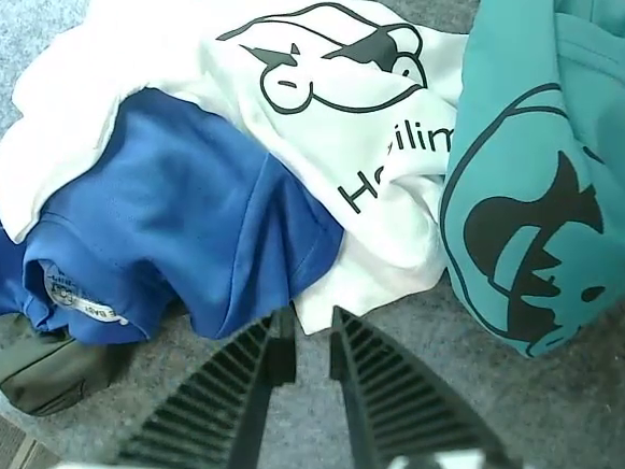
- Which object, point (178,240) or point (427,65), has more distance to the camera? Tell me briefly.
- Comparing how far point (178,240) and point (427,65) are from the camera, the farther is point (427,65).
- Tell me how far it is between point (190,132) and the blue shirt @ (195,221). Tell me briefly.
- The distance separating point (190,132) and the blue shirt @ (195,221) is roughly 4.2 cm.
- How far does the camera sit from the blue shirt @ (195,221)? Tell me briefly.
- The depth of the blue shirt @ (195,221) is 23.5 cm.
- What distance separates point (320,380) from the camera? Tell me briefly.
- In this image, the depth of point (320,380) is roughly 28.1 cm.
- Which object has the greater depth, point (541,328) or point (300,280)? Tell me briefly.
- Of point (541,328) and point (300,280), the one with the larger depth is point (300,280).
